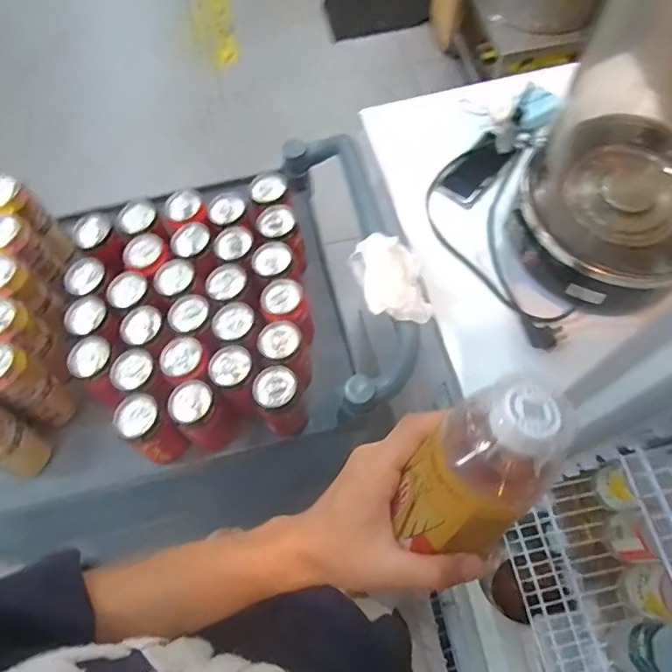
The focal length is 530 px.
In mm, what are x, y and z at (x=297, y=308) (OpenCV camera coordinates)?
(-52, -38, 727)

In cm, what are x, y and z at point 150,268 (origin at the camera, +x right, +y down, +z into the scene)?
(-26.8, -9.8, 76.9)

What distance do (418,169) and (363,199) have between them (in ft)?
0.624

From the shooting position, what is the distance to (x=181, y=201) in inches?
32.32

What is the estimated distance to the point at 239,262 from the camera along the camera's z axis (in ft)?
2.529

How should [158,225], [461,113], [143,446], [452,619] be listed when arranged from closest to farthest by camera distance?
[143,446], [158,225], [461,113], [452,619]

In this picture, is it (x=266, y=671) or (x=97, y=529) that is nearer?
(x=266, y=671)

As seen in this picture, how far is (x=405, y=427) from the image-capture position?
1.117 ft

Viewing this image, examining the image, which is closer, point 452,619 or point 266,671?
point 266,671

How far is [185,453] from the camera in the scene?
2.452ft

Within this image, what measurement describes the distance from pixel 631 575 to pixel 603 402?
386 millimetres

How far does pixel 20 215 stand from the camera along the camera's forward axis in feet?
2.528

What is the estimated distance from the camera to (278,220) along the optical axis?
2.604 ft

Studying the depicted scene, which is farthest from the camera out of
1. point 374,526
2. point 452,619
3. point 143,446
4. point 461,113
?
point 452,619

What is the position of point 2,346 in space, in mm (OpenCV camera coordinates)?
(-419, 13, 665)

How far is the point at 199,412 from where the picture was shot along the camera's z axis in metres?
0.672

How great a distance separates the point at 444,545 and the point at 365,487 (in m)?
0.061

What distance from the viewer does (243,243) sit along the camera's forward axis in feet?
2.566

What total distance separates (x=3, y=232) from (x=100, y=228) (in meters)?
0.129

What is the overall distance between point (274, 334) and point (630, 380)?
1.421 feet

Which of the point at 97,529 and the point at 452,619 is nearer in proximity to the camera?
the point at 97,529

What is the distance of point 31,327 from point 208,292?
0.231m

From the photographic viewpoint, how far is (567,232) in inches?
31.88
